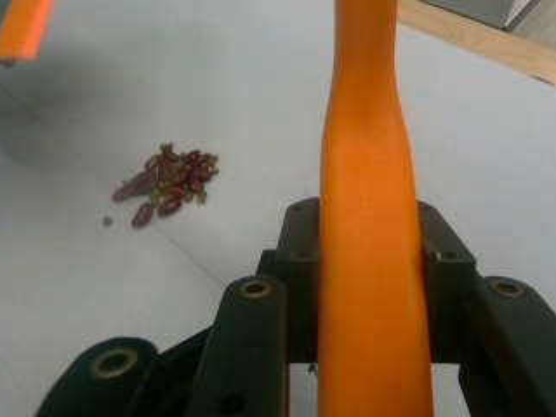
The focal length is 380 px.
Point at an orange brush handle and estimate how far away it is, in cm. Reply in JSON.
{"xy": [374, 343], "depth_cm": 7.3}
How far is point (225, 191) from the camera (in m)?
0.238
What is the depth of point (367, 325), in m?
0.075
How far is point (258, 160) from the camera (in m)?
0.255
